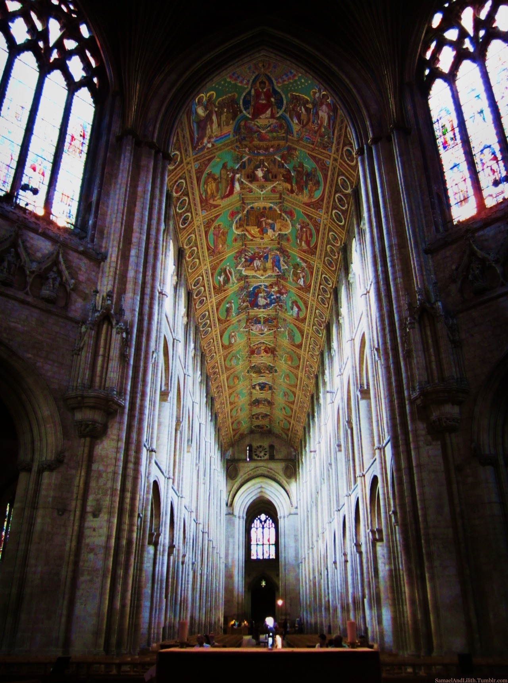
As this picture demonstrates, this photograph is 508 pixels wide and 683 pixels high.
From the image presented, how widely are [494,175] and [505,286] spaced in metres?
3.02

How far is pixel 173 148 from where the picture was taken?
19.0 meters

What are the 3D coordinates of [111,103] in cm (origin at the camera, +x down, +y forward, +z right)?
(-673, 1592, -402)

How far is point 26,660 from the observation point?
881 centimetres

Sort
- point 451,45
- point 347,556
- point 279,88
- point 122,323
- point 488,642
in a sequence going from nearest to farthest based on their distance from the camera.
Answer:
point 488,642
point 122,323
point 451,45
point 279,88
point 347,556

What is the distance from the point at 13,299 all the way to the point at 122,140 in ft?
20.3

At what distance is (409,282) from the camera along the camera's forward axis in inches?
535

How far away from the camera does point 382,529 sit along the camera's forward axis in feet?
56.5

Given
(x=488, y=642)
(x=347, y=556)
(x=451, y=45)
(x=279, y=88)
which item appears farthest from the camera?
(x=347, y=556)

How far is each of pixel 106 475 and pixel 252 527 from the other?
43.3 metres

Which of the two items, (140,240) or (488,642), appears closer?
(488,642)

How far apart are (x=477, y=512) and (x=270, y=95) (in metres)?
14.9

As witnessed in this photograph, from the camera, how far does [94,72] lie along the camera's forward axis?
15.8 meters

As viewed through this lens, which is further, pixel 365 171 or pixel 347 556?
pixel 347 556

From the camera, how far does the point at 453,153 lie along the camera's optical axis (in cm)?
1457

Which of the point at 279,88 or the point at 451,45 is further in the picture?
the point at 279,88

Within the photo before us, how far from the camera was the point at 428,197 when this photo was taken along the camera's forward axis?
14.4m

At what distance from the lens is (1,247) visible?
38.2ft

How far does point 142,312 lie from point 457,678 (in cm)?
983

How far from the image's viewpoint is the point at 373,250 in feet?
48.0

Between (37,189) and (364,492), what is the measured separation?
44.8ft

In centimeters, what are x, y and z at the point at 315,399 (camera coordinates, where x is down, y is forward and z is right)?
(339, 3309, 363)

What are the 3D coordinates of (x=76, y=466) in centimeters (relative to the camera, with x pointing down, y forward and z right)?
(258, 1166, -368)
